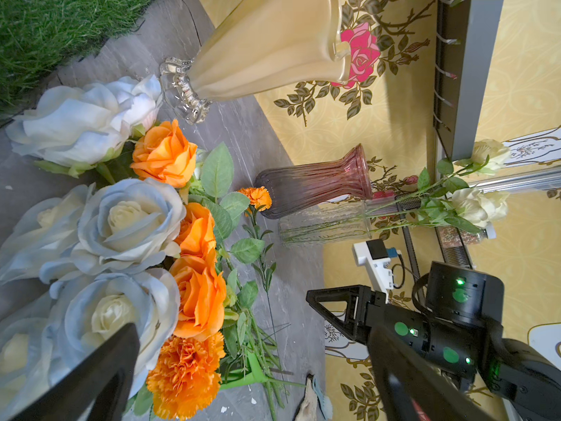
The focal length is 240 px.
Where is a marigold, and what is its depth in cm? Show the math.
Pixel: (256, 193)
Endpoints: (249, 187), (269, 208)
Size in the image = √((269 - 249)² + (208 - 187)²) = 29 px
Real size ≈ 5.5 cm
Depth = focal length · real size / size in the image = 240 · 5.5 / 29 = 45.5 cm
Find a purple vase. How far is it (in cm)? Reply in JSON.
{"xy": [301, 186], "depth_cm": 45.8}
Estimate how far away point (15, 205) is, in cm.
17.5
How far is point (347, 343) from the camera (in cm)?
75.0
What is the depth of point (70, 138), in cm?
15.8
